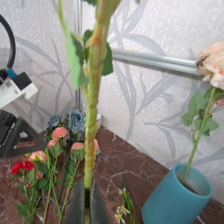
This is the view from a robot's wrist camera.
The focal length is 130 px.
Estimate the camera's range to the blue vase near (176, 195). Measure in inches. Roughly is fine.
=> 12 inches.
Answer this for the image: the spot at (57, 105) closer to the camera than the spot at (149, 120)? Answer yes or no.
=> No.
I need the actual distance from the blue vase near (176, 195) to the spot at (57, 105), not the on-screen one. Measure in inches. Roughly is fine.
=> 27 inches.
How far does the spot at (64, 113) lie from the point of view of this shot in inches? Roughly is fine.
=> 32 inches.
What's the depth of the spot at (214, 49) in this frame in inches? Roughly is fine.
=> 13 inches.
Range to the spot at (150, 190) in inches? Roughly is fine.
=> 20 inches.
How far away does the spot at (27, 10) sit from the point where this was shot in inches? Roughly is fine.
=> 18 inches.
